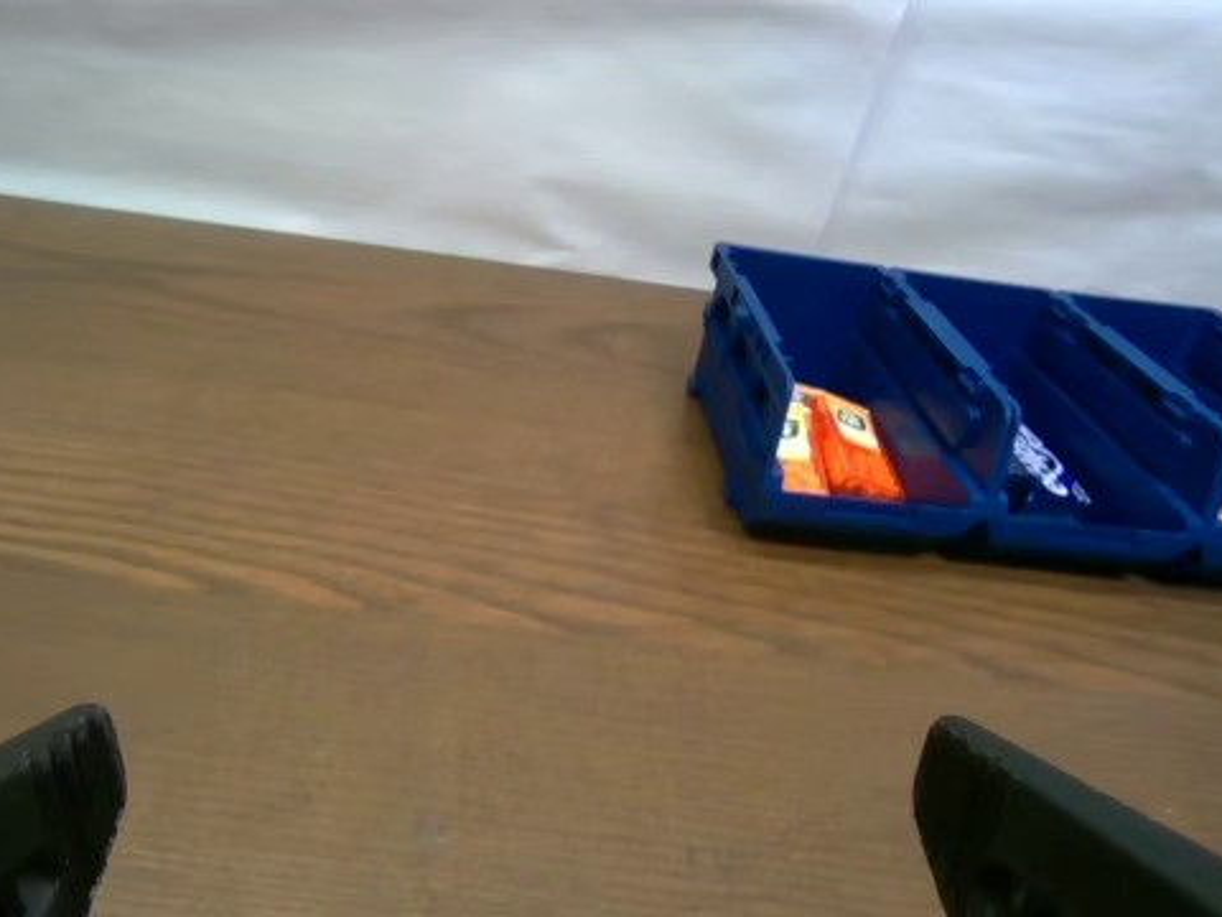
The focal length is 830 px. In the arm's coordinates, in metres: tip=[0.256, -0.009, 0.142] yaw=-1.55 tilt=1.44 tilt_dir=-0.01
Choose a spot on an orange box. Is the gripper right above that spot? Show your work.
Orange box: pixel (861, 475)
Where the gripper would land: below the image
Offset right in the image ≈ 0.173 m
Offset up in the image ≈ 0.266 m
Image right, in the arm's axes = (cos(yaw), sin(yaw)) = (cos(-1.55), sin(-1.55)) = (0.021, -1.000)
Image up, in the arm's axes = (-sin(yaw), cos(yaw)) = (1.000, 0.021)
Move = offset right × image right + offset up × image up = 0.173 × (0.021, -1.000) + 0.266 × (1.000, 0.021) = (0.270, -0.167) m
Goal = tip + move = (0.256, -0.009) + (0.270, -0.167) = (0.526, -0.176) m
Distance to move = √(0.270² + (-0.167)²) = 0.317 m
Lined up (within 0.02 m)? 0.317 ≥ 0.02, so no
